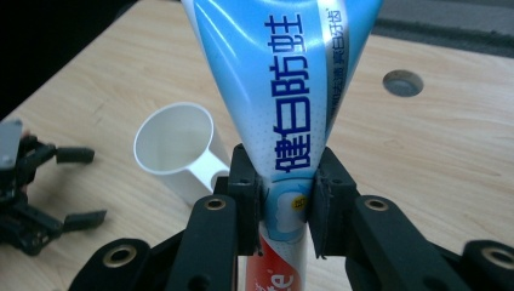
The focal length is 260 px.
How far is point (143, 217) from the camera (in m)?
0.309
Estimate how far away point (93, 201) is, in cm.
33.0
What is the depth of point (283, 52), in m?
0.069
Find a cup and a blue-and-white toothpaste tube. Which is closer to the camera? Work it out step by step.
Cup: pixel (178, 149), depth ≈ 29.6 cm
Blue-and-white toothpaste tube: pixel (283, 45), depth ≈ 6.9 cm
Depths: 6.9 < 29.6
Closer: blue-and-white toothpaste tube
